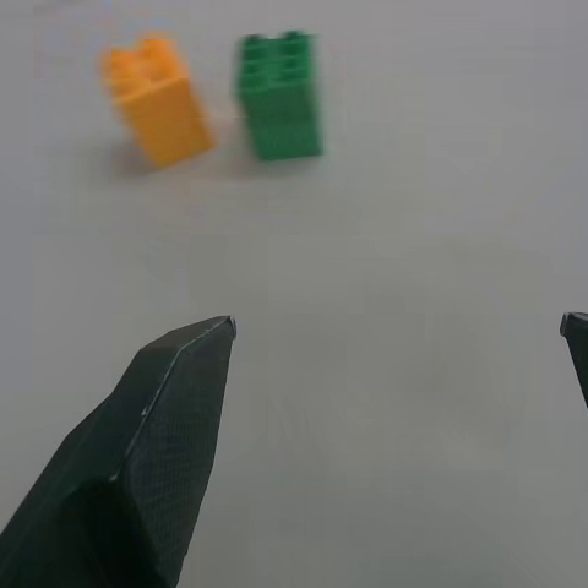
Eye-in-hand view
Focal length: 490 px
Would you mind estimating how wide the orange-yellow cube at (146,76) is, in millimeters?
About 32 millimeters, judging by the image.
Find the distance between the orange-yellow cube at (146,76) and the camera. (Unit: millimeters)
I'd say 210 millimeters.
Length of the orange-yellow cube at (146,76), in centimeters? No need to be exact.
around 5 centimeters
